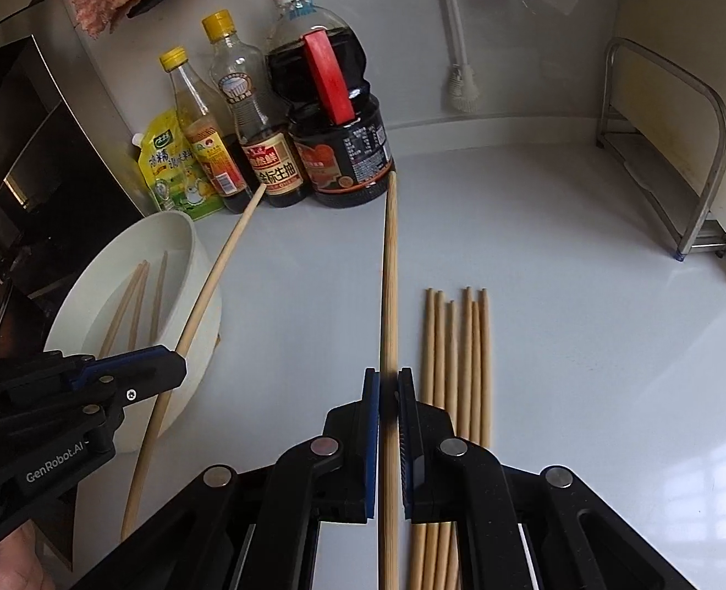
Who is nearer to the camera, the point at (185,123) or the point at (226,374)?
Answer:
the point at (226,374)
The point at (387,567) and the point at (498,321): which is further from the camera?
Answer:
the point at (498,321)
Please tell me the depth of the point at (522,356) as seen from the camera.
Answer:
22.3 centimetres
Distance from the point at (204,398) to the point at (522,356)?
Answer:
27.0 centimetres
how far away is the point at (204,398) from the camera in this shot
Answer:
27.5 centimetres
